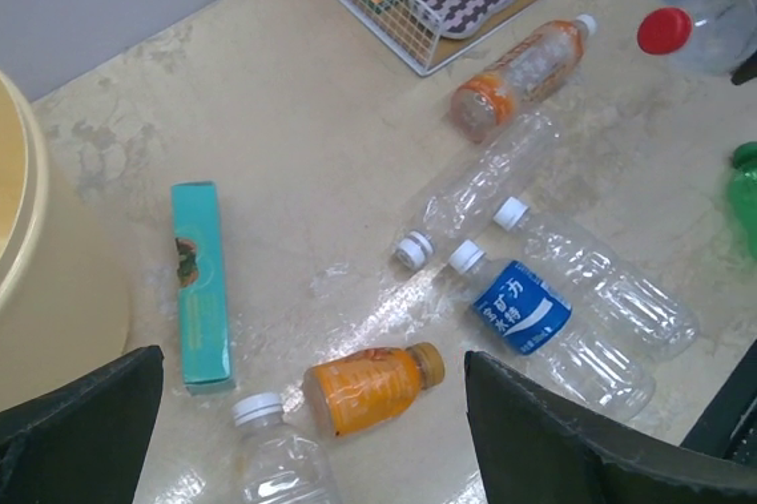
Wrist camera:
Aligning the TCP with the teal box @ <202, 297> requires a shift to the left.
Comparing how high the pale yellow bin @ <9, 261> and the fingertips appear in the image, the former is higher.
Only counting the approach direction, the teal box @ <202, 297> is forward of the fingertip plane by 20 cm.
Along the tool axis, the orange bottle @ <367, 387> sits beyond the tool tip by 13 cm.
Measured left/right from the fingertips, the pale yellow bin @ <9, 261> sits 15 cm to the left.
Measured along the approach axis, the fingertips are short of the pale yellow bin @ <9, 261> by 9 cm.
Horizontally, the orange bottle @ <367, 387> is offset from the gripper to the right.
